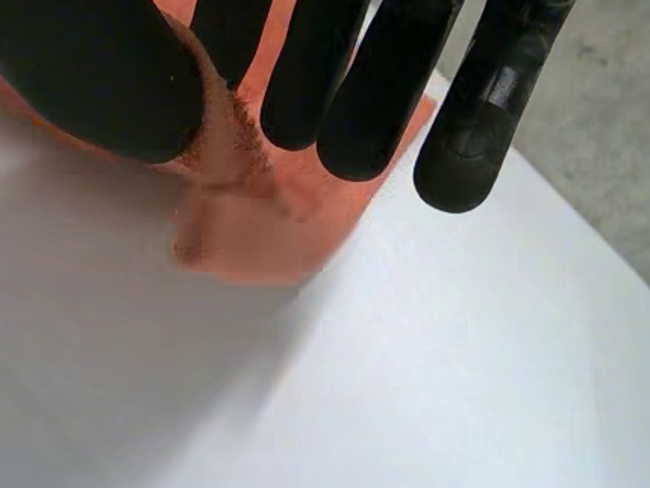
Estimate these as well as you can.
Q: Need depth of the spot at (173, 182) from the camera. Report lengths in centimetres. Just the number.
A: 20.9
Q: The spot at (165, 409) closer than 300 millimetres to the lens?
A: Yes.
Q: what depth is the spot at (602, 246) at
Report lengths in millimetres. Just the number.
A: 584
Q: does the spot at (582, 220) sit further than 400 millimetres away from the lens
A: Yes.
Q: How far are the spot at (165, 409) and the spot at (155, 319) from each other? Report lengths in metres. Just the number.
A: 0.027
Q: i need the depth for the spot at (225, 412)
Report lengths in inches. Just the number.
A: 6.6
